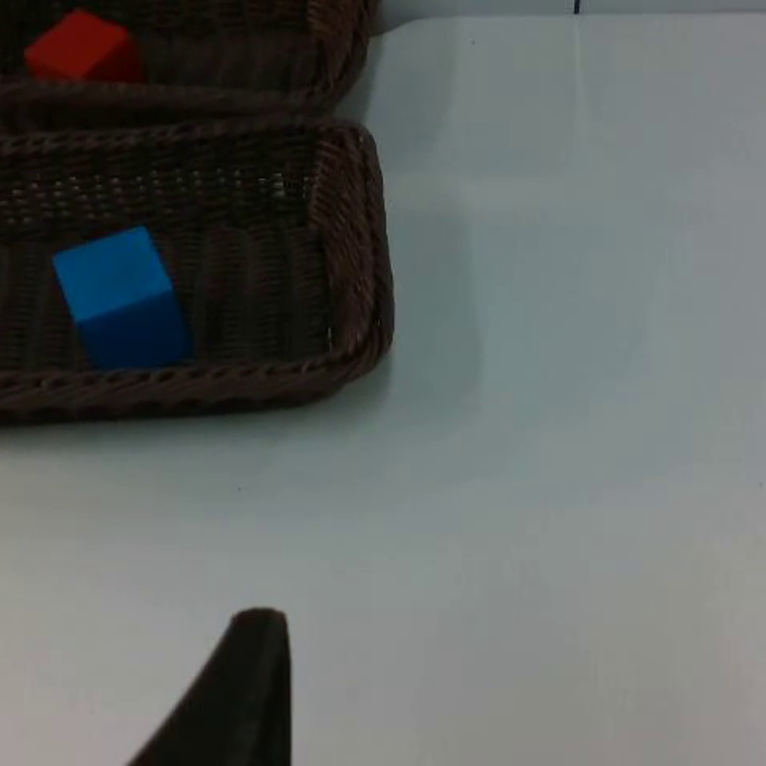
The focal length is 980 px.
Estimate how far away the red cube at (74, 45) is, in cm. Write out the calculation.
Physical span ≈ 6.3 cm
Opposite edges: (33, 44), (136, 48)
Apparent span = √((136 - 33)² + (48 - 44)²) = 103 px
Depth = focal length · physical span / apparent span = 980 · 6.3 / 103 = 59.9 cm
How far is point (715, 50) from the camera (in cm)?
67.4
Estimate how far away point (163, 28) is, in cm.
71.0
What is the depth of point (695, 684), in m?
0.396
